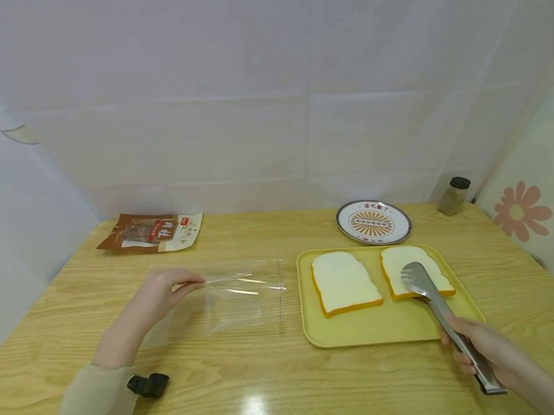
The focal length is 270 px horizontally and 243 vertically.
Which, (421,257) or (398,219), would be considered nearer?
(421,257)

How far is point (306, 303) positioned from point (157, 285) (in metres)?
0.24

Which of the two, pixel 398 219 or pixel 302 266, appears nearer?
pixel 302 266

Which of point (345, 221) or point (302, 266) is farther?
point (345, 221)

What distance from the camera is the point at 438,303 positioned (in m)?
0.42

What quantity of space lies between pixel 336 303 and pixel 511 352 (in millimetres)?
234

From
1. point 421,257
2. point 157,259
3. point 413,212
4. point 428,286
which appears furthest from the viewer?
point 413,212

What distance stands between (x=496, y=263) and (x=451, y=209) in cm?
18.2

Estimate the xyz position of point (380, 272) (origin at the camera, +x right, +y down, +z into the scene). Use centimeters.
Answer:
(19.9, 13.9, 51.1)

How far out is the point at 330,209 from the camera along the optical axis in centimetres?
71.8

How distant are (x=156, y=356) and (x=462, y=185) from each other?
0.73 meters

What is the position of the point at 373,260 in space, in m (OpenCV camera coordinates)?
(0.195, 0.118, 0.541)

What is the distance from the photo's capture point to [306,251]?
1.876 feet

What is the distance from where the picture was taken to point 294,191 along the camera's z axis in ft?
2.22

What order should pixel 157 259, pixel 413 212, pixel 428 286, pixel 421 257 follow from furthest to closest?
pixel 413 212 > pixel 157 259 > pixel 421 257 > pixel 428 286

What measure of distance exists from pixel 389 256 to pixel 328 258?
0.13 metres

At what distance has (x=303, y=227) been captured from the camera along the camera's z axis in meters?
0.66

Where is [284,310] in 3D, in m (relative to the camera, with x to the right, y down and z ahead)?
(0.015, 0.200, 0.479)

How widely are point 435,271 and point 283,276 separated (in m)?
0.29

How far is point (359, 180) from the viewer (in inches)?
26.38

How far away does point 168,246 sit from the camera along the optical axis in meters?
0.62

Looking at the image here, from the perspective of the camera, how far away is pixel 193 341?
1.472ft

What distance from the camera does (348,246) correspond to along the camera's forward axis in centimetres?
59.0
